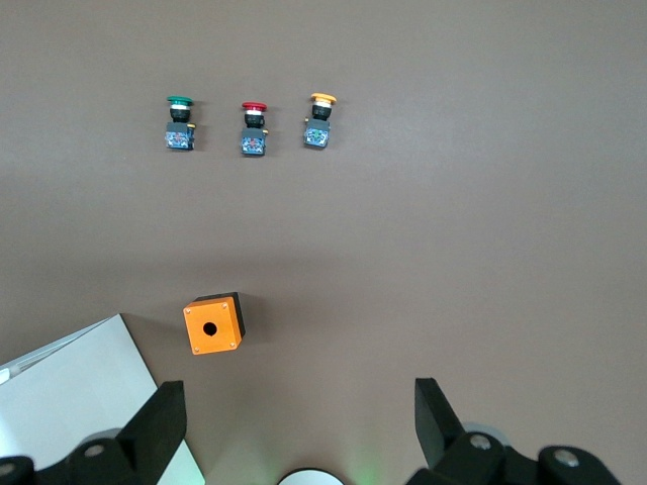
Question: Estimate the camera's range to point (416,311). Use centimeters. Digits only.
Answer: 66.8

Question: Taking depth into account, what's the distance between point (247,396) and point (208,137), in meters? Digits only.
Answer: 0.454

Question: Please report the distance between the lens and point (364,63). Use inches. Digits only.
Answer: 24.1

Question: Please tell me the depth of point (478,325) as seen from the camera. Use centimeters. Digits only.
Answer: 66.9

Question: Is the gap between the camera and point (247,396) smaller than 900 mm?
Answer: Yes

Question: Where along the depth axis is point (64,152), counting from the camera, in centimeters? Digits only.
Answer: 64.2

